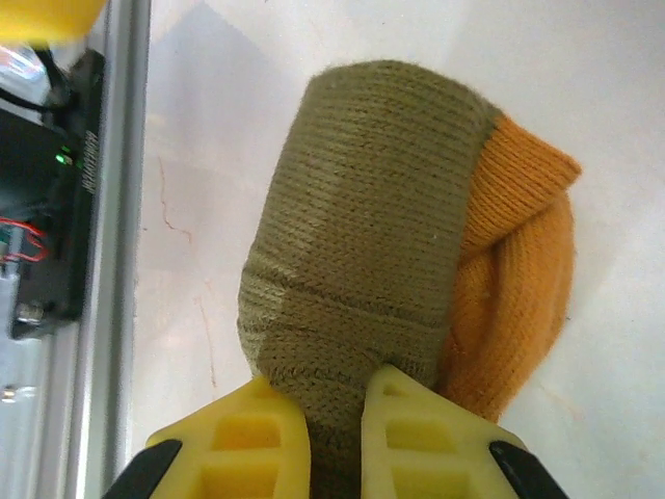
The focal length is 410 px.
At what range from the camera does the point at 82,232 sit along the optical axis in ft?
0.787

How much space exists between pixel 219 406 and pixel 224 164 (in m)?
0.127

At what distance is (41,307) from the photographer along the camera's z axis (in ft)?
0.783

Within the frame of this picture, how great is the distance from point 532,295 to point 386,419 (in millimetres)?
47

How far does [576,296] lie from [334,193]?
0.199 feet

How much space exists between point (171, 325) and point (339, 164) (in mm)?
126

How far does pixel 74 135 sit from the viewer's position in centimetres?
26.5

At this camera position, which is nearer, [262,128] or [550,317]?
[550,317]

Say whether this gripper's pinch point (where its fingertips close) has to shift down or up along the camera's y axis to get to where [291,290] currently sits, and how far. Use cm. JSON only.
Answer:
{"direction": "up", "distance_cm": 2.6}

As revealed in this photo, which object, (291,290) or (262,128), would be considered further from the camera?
(262,128)

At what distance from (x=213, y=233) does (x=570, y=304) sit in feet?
0.438

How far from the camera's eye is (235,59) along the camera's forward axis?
19.4 cm

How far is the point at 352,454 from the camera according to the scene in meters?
0.071

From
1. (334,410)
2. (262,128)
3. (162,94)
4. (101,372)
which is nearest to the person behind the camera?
(334,410)

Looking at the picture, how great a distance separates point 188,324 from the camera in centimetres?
16.9

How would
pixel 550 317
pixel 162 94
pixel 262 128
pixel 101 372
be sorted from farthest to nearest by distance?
pixel 162 94, pixel 101 372, pixel 262 128, pixel 550 317

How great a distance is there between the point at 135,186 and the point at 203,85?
0.066m

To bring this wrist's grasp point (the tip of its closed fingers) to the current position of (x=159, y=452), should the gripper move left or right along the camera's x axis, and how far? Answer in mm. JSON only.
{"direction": "left", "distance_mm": 27}

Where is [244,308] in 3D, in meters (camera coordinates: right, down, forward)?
(-0.018, 0.012, 0.086)

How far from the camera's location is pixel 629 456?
81 mm

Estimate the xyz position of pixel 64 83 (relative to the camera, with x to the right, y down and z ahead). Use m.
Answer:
(-0.193, -0.121, 0.294)

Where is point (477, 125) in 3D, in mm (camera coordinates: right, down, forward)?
(32, -27, 88)

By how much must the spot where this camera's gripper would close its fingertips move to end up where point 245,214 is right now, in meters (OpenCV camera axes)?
(-0.035, -0.048, 0.070)

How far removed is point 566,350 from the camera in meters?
0.091

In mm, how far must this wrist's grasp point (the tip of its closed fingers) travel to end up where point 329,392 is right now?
23

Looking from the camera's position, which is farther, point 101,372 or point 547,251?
point 101,372

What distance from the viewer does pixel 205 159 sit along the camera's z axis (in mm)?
189
